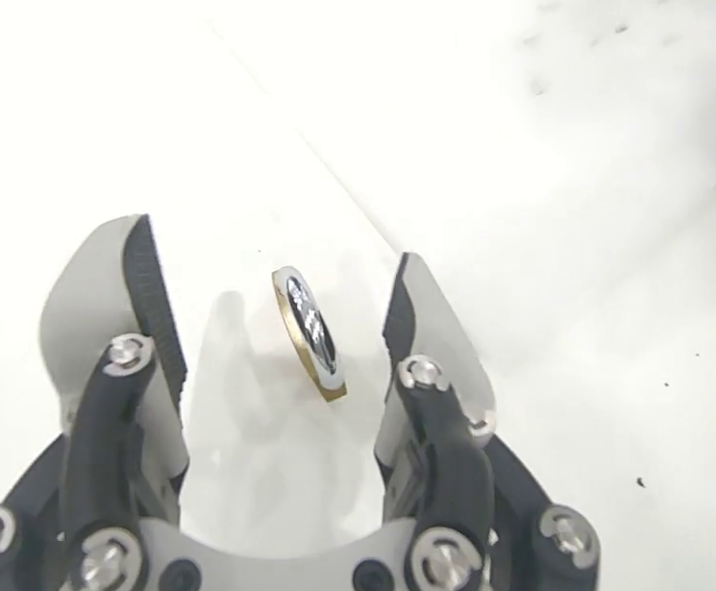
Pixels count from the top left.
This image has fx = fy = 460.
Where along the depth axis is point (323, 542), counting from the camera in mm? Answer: About 168 millimetres.
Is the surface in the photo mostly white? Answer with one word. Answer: Yes
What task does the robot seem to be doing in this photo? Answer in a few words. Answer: Picking up a small object
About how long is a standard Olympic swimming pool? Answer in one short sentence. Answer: An Olympic swimming pool is 50 metres long.
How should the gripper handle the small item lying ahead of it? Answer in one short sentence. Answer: Center the open jaws around it and close them gently on its sides.
